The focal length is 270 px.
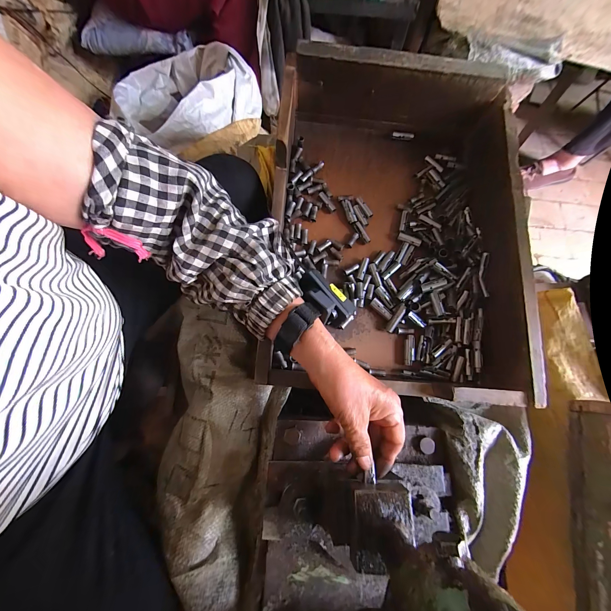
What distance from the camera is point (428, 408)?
0.375m

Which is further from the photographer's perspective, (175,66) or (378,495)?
(175,66)

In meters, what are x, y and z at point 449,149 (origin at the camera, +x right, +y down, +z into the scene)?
(0.240, -0.261, 0.443)

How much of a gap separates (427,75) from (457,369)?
1.365 ft

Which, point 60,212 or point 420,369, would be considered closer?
point 60,212

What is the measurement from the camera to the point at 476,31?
0.653 metres

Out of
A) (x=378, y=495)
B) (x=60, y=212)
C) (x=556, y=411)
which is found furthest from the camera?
(x=556, y=411)

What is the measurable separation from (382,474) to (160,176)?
34.8 cm

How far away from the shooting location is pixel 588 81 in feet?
3.663

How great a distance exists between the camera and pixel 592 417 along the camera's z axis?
37.1 cm

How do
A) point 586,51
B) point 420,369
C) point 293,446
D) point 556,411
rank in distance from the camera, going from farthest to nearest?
point 586,51 > point 556,411 > point 420,369 > point 293,446

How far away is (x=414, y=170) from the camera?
45.0 cm

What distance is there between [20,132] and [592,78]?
1.867 metres

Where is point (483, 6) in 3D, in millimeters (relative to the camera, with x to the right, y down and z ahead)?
(416, -698, 618)

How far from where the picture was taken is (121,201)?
0.212 m

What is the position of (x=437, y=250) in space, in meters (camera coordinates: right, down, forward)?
(0.198, -0.083, 0.397)

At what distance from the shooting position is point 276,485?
294 mm

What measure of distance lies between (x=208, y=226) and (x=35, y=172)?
12.6 cm

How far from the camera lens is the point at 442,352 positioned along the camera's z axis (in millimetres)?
371

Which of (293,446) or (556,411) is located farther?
(556,411)

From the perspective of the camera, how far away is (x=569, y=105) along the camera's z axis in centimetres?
116.7

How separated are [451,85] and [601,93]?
141.0 centimetres

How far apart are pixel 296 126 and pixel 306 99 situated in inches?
1.91
